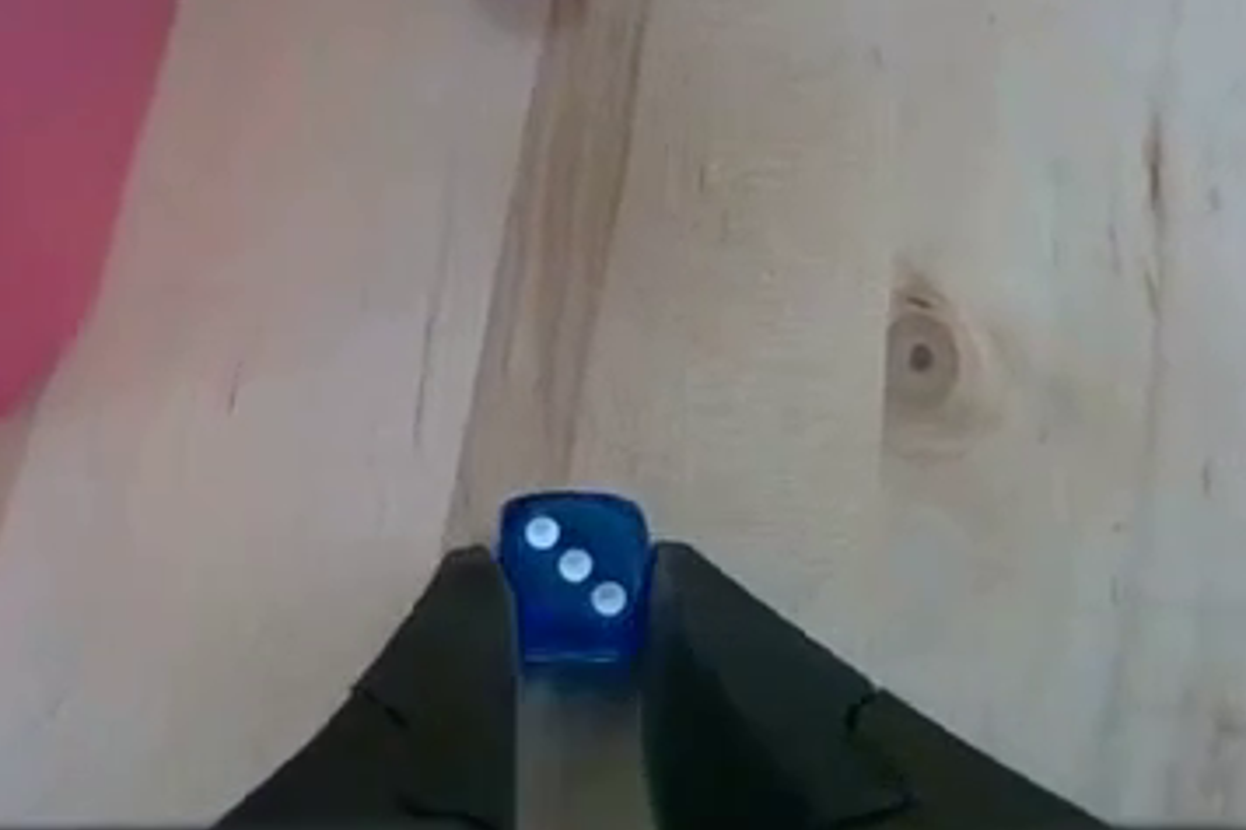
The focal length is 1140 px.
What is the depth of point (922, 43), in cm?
13.9
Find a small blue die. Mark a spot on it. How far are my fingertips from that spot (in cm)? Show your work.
Where the fingertips would meet: pixel (584, 591), depth ≈ 11.0 cm
Small blue die: pixel (575, 544), depth ≈ 10.2 cm
Ahead = object depth - fingertip depth = 10.2 - 11.0 = -0.8 cm
Right of the fingertips ≈ -0.1 cm
Down from the fingertips ≈ -0.5 cm
Straight-line distance = √(ahead² + right² + down²) = √((-0.8)² + (-0.1)² + (-0.5)²) = 0.9 cm
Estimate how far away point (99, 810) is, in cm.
10.3
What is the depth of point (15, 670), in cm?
10.7
